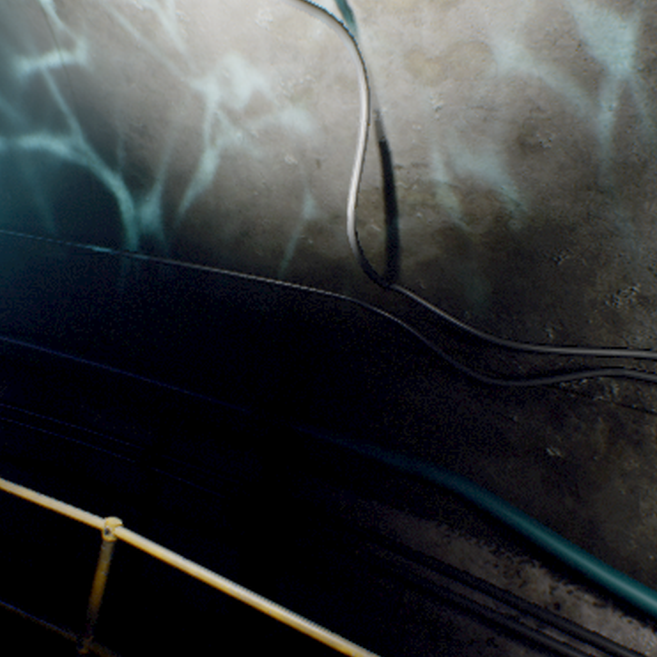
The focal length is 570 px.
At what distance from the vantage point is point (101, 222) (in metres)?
3.71

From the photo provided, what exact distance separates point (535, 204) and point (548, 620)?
6.56ft

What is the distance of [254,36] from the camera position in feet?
8.85

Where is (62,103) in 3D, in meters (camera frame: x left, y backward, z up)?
(1.60, -3.34, 1.34)

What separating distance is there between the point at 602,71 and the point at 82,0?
2.44 metres

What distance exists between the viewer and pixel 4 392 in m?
3.93

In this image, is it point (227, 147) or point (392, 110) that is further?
point (227, 147)

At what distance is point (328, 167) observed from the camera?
9.93 ft

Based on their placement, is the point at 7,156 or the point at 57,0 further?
the point at 7,156

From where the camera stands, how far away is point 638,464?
2.74 m

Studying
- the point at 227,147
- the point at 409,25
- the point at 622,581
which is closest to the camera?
the point at 409,25

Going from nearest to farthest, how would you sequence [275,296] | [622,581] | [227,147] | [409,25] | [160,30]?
[409,25]
[622,581]
[160,30]
[227,147]
[275,296]

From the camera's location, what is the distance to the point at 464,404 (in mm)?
3107

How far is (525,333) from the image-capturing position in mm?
2921

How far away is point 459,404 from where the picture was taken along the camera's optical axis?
3.12 meters

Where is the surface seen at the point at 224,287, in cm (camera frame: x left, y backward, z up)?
(68, -358, 25)

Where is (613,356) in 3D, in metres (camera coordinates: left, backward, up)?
(-1.28, -2.66, -0.13)

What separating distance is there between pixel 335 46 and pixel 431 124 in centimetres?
55

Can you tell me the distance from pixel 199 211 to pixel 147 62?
33.2 inches

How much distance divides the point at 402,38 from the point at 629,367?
179cm

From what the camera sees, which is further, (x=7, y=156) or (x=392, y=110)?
(x=7, y=156)

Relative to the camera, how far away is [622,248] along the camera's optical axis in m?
2.59

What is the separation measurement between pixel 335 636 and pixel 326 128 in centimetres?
229
